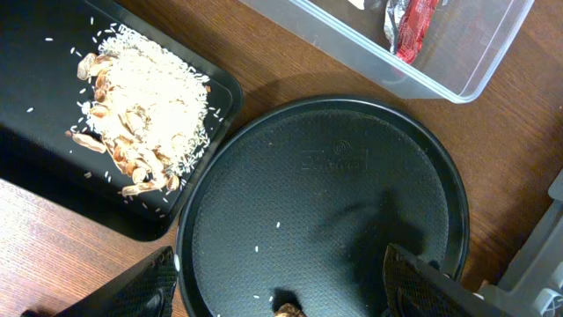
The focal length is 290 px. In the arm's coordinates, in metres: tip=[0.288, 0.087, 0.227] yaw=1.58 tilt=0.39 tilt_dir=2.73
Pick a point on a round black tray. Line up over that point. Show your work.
Round black tray: at (331, 183)
Going straight down, the gripper lands at: (246, 168)
Error right in the picture ≈ 0.102 m
Error up in the picture ≈ -0.020 m
Picture right, in the arm's axes = (cos(yaw), sin(yaw)) = (cos(1.58), sin(1.58)) = (-0.009, 1.000)
Picture up, in the arm's axes = (-sin(yaw), cos(yaw)) = (-1.000, -0.009)
Move = error right × picture right + error up × picture up = 0.102 × (-0.009, 1.000) + (-0.020) × (-1.000, -0.009) = (0.019, 0.102) m
New position = tip + move = (0.288, 0.087) + (0.019, 0.102) = (0.307, 0.189) m
Distance to move = √(0.019² + 0.102²) = 0.104 m
Lined up before the move (within 0.02 m)? 0.104 ≥ 0.02, so no
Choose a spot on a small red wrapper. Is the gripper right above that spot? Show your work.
Small red wrapper: at (417, 18)
Going straight down, the gripper lands at: (246, 168)
Error right in the picture ≈ 0.186 m
Error up in the picture ≈ 0.168 m
Picture right, in the arm's axes = (cos(yaw), sin(yaw)) = (cos(1.58), sin(1.58)) = (-0.009, 1.000)
Picture up, in the arm's axes = (-sin(yaw), cos(yaw)) = (-1.000, -0.009)
Move = error right × picture right + error up × picture up = 0.186 × (-0.009, 1.000) + 0.168 × (-1.000, -0.009) = (-0.170, 0.184) m
New position = tip + move = (0.288, 0.087) + (-0.170, 0.184) = (0.118, 0.271) m
Distance to move = √((-0.170)² + 0.184²) = 0.251 m
Lined up (within 0.02 m)? 0.251 ≥ 0.02, so no
